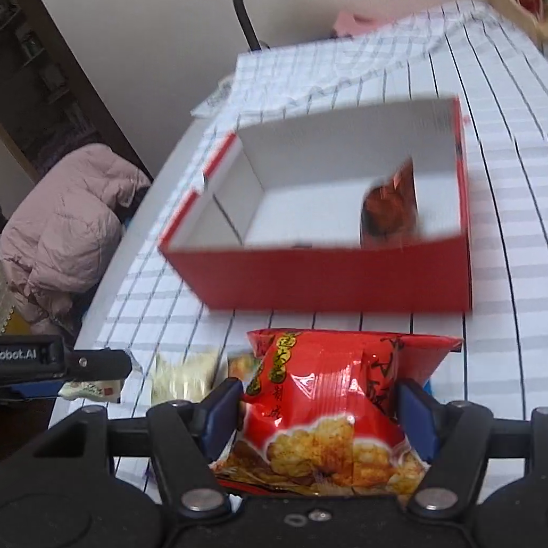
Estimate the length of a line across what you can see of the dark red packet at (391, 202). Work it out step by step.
True span: about 5.5 cm
Endpoints: (361, 205), (416, 200)
Span in pixels = sqrt((416 - 361)^2 + (205 - 200)^2) = 55 px
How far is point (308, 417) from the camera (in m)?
0.12
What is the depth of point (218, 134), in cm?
71.2
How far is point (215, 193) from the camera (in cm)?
43.1
